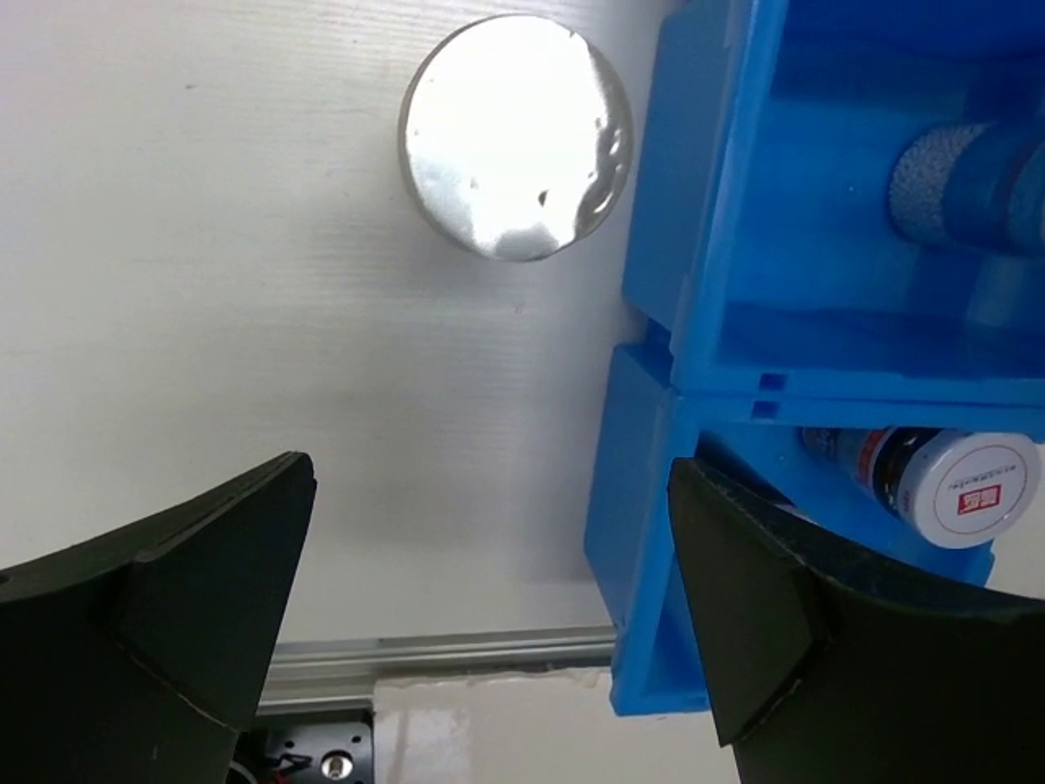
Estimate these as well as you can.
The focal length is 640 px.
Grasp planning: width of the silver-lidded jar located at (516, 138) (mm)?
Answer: 57 mm
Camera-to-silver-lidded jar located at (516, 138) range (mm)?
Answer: 154 mm
